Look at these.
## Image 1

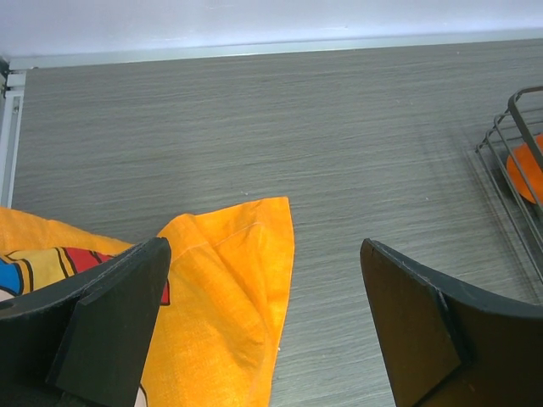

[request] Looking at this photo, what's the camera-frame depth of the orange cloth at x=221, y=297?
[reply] The depth of the orange cloth at x=221, y=297 is 33.3 cm.
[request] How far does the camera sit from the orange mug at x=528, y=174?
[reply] Relative to the camera, the orange mug at x=528, y=174 sits at a depth of 41.0 cm.
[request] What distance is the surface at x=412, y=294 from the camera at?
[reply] The camera depth at the surface at x=412, y=294 is 9.9 cm.
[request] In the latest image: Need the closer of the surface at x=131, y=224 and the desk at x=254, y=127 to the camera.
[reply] Looking at the surface at x=131, y=224 and the desk at x=254, y=127, the camera sits closer to the surface at x=131, y=224.
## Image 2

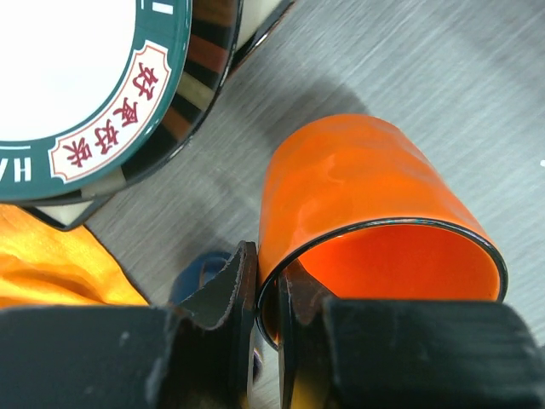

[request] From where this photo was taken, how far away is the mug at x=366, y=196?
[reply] From the lens, the mug at x=366, y=196 is about 10.1 cm away.
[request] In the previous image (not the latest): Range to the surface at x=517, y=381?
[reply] Seen from the camera, the surface at x=517, y=381 lies at a depth of 6.1 cm.
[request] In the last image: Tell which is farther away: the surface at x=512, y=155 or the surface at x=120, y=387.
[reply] Seen from the camera, of the surface at x=512, y=155 and the surface at x=120, y=387 the further one is the surface at x=512, y=155.
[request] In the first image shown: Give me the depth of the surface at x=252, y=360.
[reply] Relative to the camera, the surface at x=252, y=360 sits at a depth of 28.5 cm.
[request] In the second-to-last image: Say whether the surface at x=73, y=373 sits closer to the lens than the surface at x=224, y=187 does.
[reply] yes
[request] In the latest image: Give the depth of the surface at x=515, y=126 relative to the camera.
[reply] Relative to the camera, the surface at x=515, y=126 sits at a depth of 21.4 cm.
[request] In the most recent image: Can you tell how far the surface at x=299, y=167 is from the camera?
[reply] Judging by eye, the surface at x=299, y=167 is 13.0 cm from the camera.
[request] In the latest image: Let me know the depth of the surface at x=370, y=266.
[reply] The estimated depth of the surface at x=370, y=266 from the camera is 17.6 cm.
